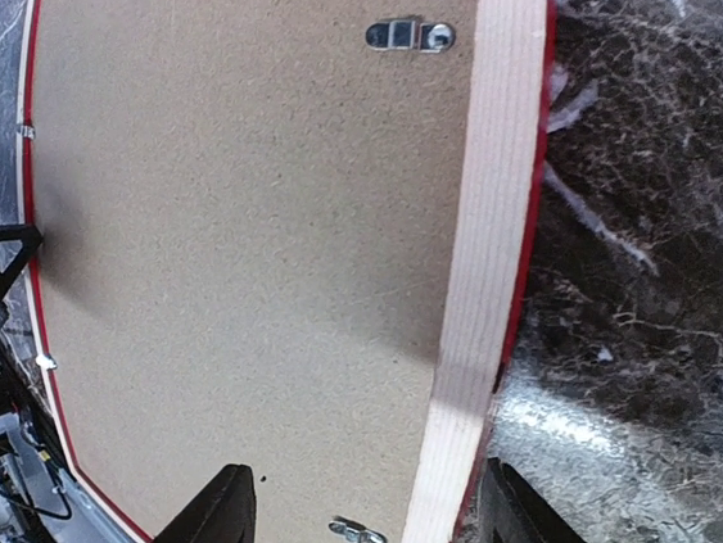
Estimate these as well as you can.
* **the point at <135, 207> depth (centimeters):** 17.5
* **spatial distance the point at <135, 207> to the point at <4, 215> (centimeters):** 30.9
* **depth reading for the point at <507, 525> (centimeters):** 7.5
